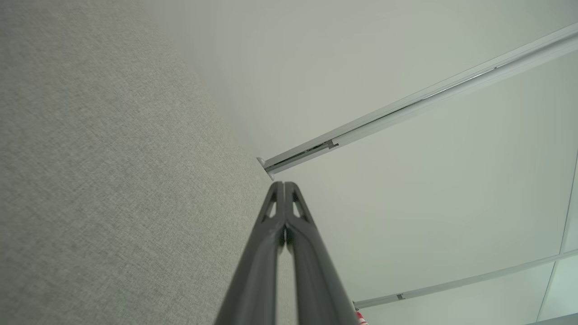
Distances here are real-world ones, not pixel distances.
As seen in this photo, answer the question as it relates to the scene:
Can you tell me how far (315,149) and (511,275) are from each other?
1.254 metres

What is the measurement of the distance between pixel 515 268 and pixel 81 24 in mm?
1709

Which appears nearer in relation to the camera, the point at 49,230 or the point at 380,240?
the point at 49,230

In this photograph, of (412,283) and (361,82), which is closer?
(361,82)

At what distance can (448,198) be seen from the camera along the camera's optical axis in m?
0.888

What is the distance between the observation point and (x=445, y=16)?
1.860 feet

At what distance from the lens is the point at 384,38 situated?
60.3 cm

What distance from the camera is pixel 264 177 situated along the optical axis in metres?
0.445

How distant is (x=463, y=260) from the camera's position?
1.102m

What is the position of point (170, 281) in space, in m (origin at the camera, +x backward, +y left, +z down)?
(-0.177, 0.099, 0.090)

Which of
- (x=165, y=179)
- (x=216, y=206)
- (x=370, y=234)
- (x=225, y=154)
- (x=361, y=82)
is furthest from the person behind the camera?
(x=370, y=234)

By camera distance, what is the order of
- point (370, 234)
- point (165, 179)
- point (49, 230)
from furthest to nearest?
point (370, 234) > point (165, 179) > point (49, 230)

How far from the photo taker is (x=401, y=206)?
922 mm

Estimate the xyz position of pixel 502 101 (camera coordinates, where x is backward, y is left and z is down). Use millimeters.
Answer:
(-675, -673, -228)

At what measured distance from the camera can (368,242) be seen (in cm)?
104.5

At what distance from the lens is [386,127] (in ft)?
2.437

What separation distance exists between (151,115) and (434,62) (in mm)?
742

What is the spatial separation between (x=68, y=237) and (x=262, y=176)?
0.324 meters

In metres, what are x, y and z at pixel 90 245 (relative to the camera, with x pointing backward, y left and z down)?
(-0.137, 0.131, 0.048)

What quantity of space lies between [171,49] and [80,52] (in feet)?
0.553

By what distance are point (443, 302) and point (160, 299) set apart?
1.518 m

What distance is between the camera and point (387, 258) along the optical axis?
110.5 cm

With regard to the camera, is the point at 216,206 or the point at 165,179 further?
the point at 216,206
